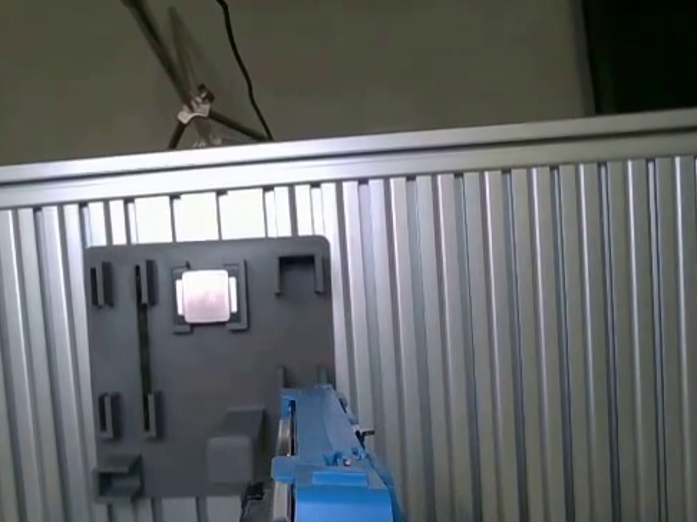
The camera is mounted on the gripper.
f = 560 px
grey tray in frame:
true
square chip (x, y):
column 207, row 297
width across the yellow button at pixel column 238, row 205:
not visible
